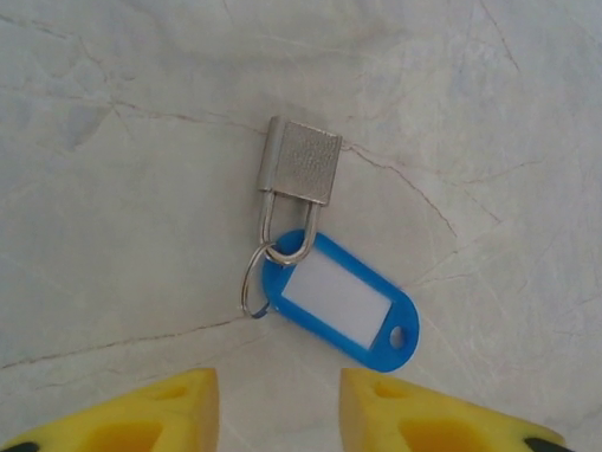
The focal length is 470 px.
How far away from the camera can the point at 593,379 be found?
0.161m

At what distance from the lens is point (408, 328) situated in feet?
0.413

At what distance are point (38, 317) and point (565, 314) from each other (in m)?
0.153

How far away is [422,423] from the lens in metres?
0.072

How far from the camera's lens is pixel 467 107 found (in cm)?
13.5

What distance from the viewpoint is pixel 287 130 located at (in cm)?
10.6

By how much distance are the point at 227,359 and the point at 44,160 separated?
0.194 feet

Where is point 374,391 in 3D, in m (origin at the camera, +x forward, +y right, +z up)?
(0.080, 0.012, -0.028)

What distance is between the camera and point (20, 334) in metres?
0.090

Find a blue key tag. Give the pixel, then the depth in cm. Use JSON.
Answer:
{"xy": [342, 305], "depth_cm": 12.0}

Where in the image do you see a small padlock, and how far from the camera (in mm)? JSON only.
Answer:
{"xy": [302, 163], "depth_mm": 108}

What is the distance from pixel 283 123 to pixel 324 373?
0.206 ft

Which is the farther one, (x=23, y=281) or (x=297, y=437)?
(x=297, y=437)

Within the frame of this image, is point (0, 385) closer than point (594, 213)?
Yes

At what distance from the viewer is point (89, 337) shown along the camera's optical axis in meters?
0.095

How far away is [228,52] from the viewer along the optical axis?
0.106m

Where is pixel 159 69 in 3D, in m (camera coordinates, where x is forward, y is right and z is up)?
(0.099, -0.031, 0.034)

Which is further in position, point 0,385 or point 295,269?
point 295,269

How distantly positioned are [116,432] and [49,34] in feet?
0.252
